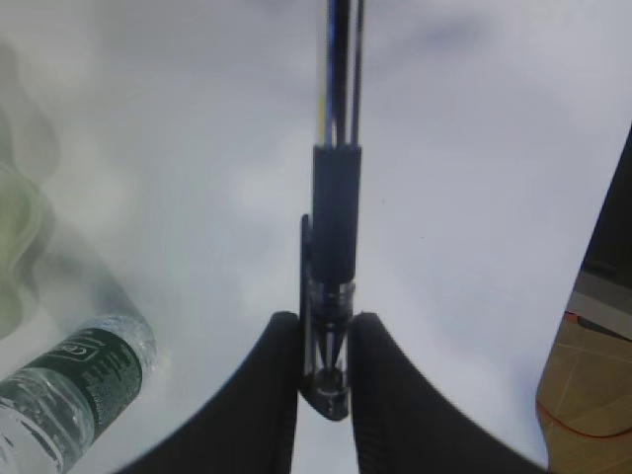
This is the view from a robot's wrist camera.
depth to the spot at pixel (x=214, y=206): 0.321 metres
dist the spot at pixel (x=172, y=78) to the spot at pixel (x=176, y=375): 0.206 metres
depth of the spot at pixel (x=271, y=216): 0.317 metres
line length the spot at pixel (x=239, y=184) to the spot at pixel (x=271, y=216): 0.029 metres
